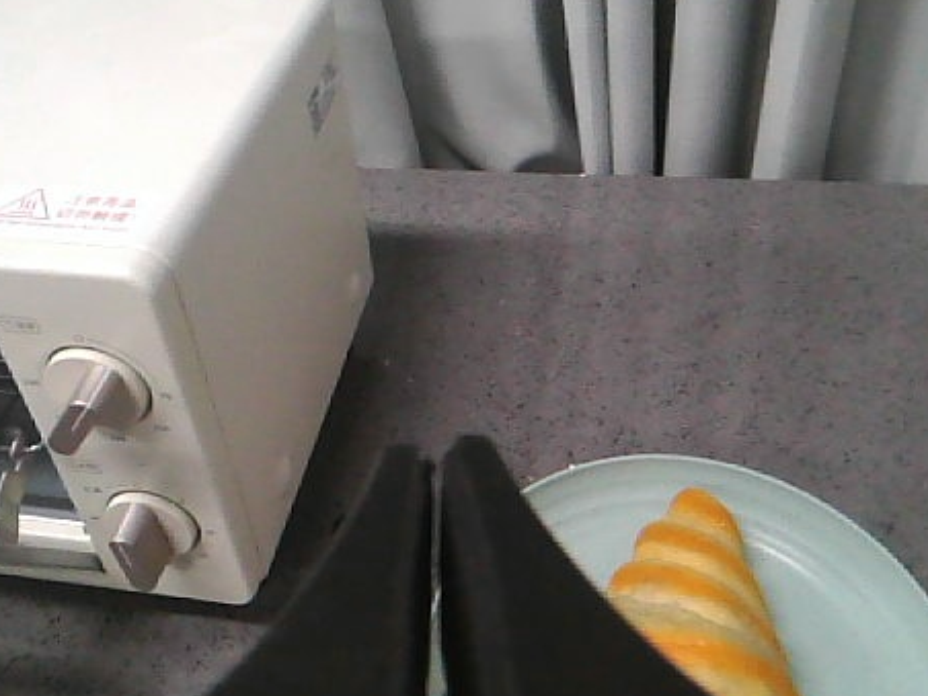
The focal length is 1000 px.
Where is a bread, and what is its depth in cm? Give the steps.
Pixel: (688, 594)
Opposite edges: (643, 530), (791, 678)
Size in the image = √((791 − 643)² + (678 − 530)²) = 209 px
True size ≈ 7.7 cm
Depth = focal length × true size ÷ size in the image = 1000 × 7.7 ÷ 209 = 36.8 cm
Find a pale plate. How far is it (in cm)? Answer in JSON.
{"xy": [879, 668], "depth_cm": 38.9}
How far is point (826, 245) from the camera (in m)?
0.595
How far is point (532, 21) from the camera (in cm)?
64.4
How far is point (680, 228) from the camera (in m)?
0.619
